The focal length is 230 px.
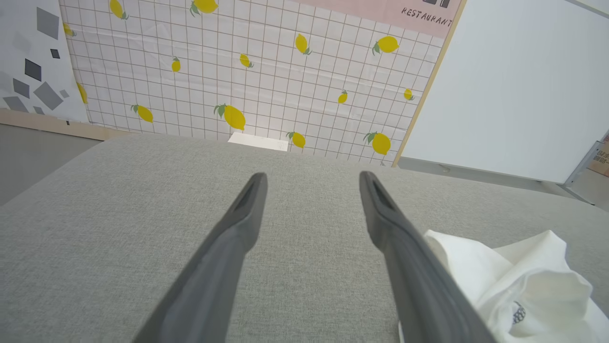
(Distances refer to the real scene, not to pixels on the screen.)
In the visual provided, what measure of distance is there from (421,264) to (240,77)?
0.86m

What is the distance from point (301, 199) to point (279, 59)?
0.63 metres

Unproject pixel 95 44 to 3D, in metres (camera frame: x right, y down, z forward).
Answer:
(-0.707, -0.402, 0.750)

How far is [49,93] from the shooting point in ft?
2.75

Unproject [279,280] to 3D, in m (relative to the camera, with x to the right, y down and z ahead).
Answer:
(-0.022, 0.104, 0.203)

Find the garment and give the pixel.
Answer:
(524, 272)

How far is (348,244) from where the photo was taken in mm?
250

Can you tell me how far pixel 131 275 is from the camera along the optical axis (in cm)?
18.5

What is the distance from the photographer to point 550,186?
50.72 inches

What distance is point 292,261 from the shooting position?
0.726 feet

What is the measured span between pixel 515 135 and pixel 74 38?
188.2cm

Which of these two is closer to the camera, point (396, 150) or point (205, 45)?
point (205, 45)

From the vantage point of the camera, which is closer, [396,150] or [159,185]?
[159,185]

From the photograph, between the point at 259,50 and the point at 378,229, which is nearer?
the point at 378,229

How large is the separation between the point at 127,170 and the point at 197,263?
0.32 metres

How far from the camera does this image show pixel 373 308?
0.637 feet

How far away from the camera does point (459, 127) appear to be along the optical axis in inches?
42.77

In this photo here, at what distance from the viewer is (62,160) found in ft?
2.62

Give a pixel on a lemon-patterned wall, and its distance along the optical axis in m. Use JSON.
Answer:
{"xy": [262, 72], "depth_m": 0.805}
